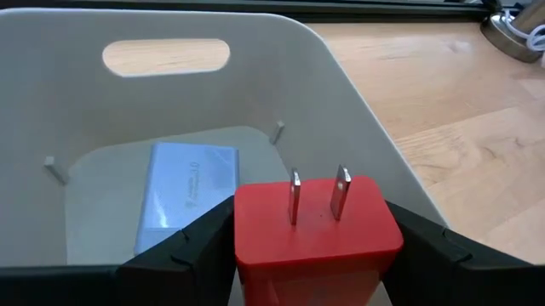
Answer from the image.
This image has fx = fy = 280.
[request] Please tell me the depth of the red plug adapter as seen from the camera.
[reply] 0.074 m.
